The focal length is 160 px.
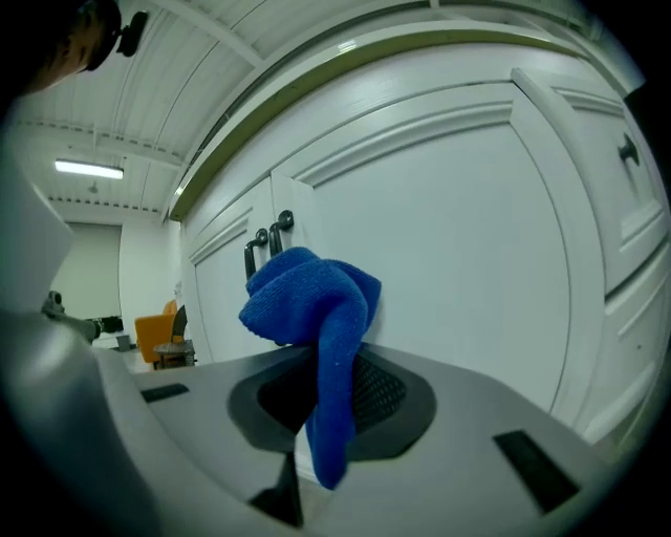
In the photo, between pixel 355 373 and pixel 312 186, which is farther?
pixel 312 186

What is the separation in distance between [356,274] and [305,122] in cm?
18.0

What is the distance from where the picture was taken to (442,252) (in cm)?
9.7

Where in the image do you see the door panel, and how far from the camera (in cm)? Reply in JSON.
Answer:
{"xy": [461, 242], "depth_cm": 9.1}

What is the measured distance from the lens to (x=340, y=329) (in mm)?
83

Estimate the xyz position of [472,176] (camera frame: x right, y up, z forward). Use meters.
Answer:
(0.100, 0.064, 0.085)

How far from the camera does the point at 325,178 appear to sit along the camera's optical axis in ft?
0.439

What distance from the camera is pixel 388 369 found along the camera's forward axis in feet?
0.213

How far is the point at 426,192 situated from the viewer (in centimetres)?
10.1

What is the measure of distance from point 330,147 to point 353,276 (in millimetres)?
123

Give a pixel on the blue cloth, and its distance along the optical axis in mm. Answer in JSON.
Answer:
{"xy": [314, 314], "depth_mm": 85}

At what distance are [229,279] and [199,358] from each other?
26.0cm

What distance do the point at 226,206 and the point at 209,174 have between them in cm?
10.6

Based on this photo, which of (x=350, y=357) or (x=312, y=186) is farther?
(x=312, y=186)

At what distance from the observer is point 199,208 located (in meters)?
0.251

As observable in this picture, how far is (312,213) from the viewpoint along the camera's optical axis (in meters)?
0.140

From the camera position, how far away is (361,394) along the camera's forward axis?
0.080m

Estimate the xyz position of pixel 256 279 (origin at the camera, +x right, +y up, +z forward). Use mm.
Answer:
(-51, -10, 96)

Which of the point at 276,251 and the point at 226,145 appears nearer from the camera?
the point at 276,251
